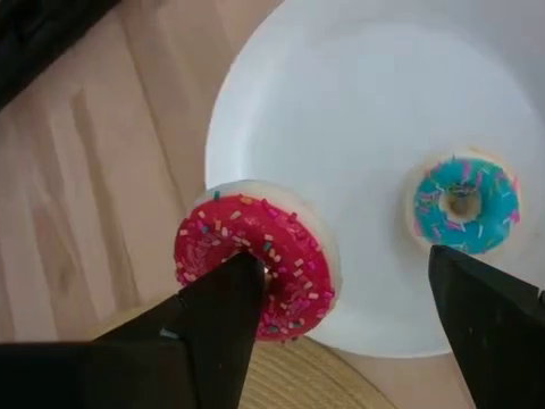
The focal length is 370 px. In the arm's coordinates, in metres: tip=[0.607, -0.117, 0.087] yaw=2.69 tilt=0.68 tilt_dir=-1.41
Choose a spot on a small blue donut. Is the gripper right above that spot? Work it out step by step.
Small blue donut: at (463, 176)
Going straight down, the gripper lands at: (354, 265)
Error right in the image: about 0.028 m
Error up in the image: about 0.038 m
Image right, in the arm's axes = (cos(yaw), sin(yaw)) = (cos(2.69), sin(2.69)) = (-0.900, 0.436)
Image up, in the arm's axes = (-sin(yaw), cos(yaw)) = (-0.436, -0.900)
Move = error right * image right + error up * image up = 0.028 * (-0.900, 0.436) + 0.038 * (-0.436, -0.900) = (-0.042, -0.022) m
Target = tip + move = (0.607, -0.117) + (-0.042, -0.022) = (0.565, -0.139) m
Length of the move = sqrt((-0.042)^2 + (-0.022)^2) = 0.047 m
Lined up (within 0.02 m)? 0.047 >= 0.02, so no
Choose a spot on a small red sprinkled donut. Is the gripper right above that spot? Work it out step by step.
Small red sprinkled donut: at (249, 217)
Going straight down, the gripper lands at: (354, 265)
Error right in the image: about -0.016 m
Error up in the image: about 0.011 m
Image right, in the arm's axes = (cos(yaw), sin(yaw)) = (cos(2.69), sin(2.69)) = (-0.900, 0.436)
Image up, in the arm's axes = (-sin(yaw), cos(yaw)) = (-0.436, -0.900)
Move = error right * image right + error up * image up = -0.016 * (-0.900, 0.436) + 0.011 * (-0.436, -0.900) = (0.010, -0.017) m
Target = tip + move = (0.607, -0.117) + (0.010, -0.017) = (0.617, -0.134) m
Length of the move = sqrt(0.010^2 + (-0.017)^2) = 0.01972 m
Lined up (within 0.02 m)? 0.01972 < 0.02, so yes
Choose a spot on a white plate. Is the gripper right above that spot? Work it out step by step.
White plate: at (375, 83)
Going straight down, the gripper lands at: (354, 265)
Error right in the image: about -0.013 m (measured parallel to the ground, though from here the point appears right of the landing spot)
Error up in the image: about 0.098 m
Image right, in the arm's axes = (cos(yaw), sin(yaw)) = (cos(2.69), sin(2.69)) = (-0.900, 0.436)
Image up, in the arm's axes = (-sin(yaw), cos(yaw)) = (-0.436, -0.900)
Move = error right * image right + error up * image up = -0.013 * (-0.900, 0.436) + 0.098 * (-0.436, -0.900) = (-0.031, -0.094) m
Target = tip + move = (0.607, -0.117) + (-0.031, -0.094) = (0.576, -0.211) m
Length of the move = sqrt((-0.031)^2 + (-0.094)^2) = 0.099 m
Lined up (within 0.02 m)? 0.099 >= 0.02, so no
